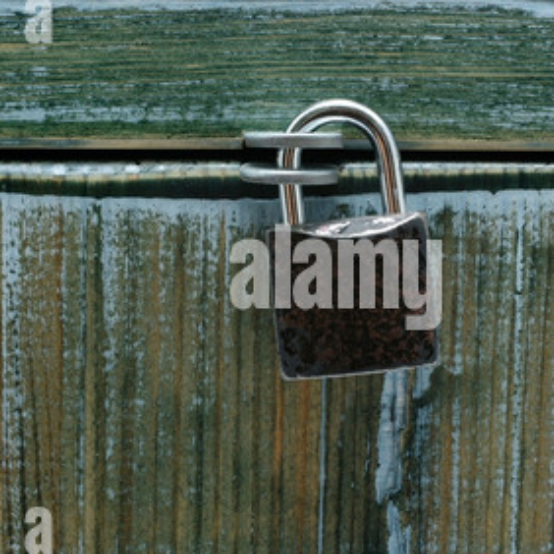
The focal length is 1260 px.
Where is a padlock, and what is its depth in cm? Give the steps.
Position in the image: (352, 272)
Edges: (342, 101), (356, 374)
Size in the image = √((356 - 342)² + (374 - 101)²) = 273 px
Actual size ≈ 6.6 cm
Distance = focal length × actual size / size in the image = 1260 × 6.6 / 273 = 30.5 cm
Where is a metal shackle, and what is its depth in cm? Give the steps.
Position in the image: (368, 130)
Edges: (277, 154), (399, 154)
Size in the image = 399 - 277 = 122 px
Actual size ≈ 3.0 cm
Distance = focal length × actual size / size in the image = 1260 × 3.0 / 122 = 31.0 cm
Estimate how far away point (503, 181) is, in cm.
34.1
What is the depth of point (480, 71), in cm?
33.8
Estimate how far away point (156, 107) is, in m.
0.336
